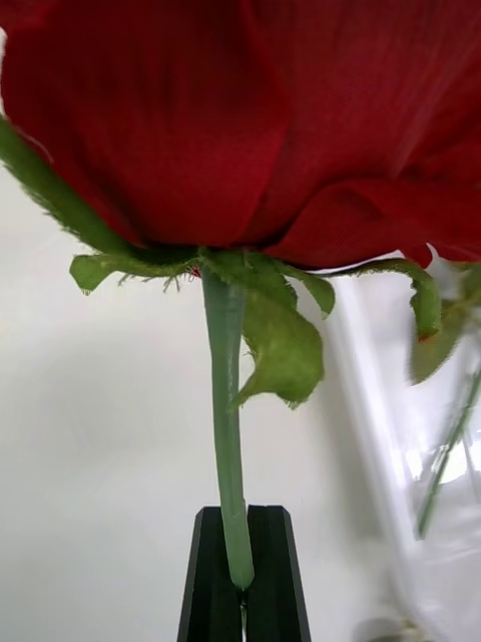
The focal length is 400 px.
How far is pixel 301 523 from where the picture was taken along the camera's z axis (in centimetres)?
28.4

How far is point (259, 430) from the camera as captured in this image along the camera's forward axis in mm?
277

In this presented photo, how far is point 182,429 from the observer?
27.5 cm

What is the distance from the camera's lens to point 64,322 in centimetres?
26.6

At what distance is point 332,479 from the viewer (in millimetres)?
282

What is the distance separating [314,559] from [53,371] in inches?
9.10

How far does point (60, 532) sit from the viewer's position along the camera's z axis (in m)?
0.279

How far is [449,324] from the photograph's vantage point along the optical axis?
0.260m

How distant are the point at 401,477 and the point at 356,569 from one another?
0.324ft

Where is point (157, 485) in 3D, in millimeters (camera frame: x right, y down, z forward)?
(-55, 115, 278)

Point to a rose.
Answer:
(250, 110)

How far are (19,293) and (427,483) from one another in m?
0.310

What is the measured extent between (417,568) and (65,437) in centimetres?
24.8

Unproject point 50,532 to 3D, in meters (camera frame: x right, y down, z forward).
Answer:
(-0.132, 0.150, 0.279)

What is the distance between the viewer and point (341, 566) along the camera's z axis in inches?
11.37
